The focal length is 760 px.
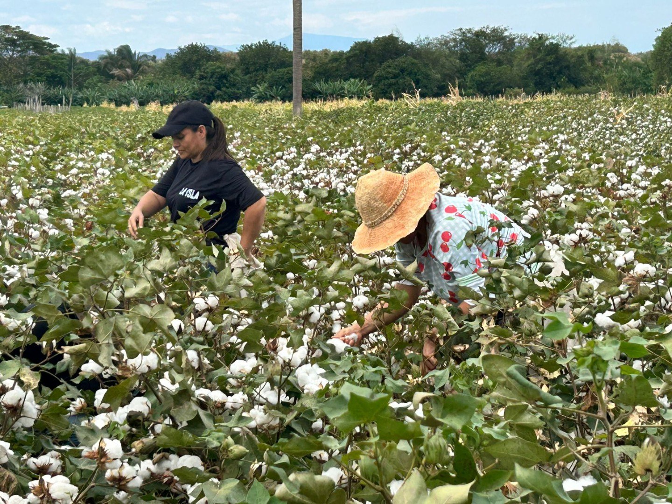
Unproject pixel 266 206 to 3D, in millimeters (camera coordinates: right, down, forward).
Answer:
(-462, -300, 5082)

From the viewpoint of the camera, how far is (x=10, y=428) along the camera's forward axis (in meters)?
1.59

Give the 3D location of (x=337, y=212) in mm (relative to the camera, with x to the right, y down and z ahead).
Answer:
(6, -198, 3826)

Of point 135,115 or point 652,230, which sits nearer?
point 652,230

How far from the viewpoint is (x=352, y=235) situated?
341cm

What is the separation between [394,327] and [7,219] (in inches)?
88.1

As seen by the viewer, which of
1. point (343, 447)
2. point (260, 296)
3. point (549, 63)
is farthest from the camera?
point (549, 63)

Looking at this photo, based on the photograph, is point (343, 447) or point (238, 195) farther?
point (238, 195)

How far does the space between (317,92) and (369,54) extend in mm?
9481

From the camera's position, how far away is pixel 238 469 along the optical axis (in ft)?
4.63

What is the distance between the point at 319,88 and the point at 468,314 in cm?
3846

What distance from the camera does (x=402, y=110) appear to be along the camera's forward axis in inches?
801

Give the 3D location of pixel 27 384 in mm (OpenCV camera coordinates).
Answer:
(-643, 277, 1590)

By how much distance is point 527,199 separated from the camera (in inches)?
146

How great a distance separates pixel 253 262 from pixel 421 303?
835 mm

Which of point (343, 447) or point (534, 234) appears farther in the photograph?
point (534, 234)

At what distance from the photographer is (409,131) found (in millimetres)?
10992

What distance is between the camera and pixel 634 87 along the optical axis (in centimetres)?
4216

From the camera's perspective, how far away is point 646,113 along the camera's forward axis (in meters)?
14.5

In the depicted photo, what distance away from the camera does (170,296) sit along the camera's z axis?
213 cm

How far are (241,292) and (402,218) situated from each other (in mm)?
720

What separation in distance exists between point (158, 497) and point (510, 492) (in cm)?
74

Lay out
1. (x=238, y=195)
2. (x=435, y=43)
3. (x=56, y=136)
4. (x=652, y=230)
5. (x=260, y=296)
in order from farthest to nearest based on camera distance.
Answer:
(x=435, y=43) > (x=56, y=136) > (x=238, y=195) > (x=652, y=230) > (x=260, y=296)
